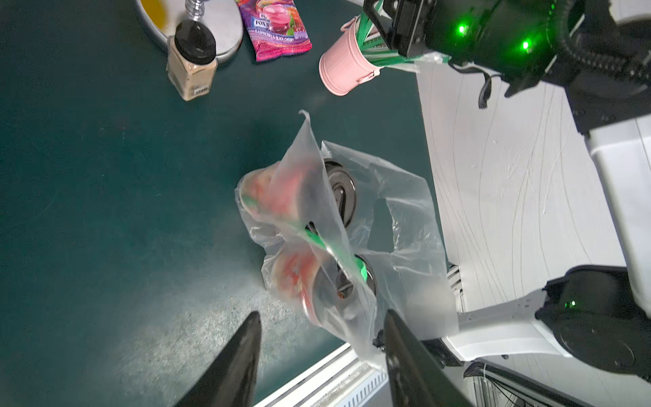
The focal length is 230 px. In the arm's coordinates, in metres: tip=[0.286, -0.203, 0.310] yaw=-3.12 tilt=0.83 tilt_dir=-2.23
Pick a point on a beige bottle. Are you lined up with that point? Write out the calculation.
Beige bottle: at (193, 53)
Spot straight below the gripper: (209, 259)
Error right in the image ≈ -0.045 m
Error up in the image ≈ 0.223 m
Image right, in the arm's axes = (cos(yaw), sin(yaw)) = (cos(-3.12), sin(-3.12)) = (-1.000, -0.022)
Image up, in the arm's axes = (-sin(yaw), cos(yaw)) = (0.022, -1.000)
Move = error right × image right + error up × image up = -0.045 × (-1.000, -0.022) + 0.223 × (0.022, -1.000) = (0.050, -0.222) m
Target = tip + move = (0.286, -0.203) + (0.050, -0.222) = (0.336, -0.425) m
Distance to move = √(0.050² + (-0.222)²) = 0.228 m
Lined up (within 0.02 m)? 0.228 ≥ 0.02, so no
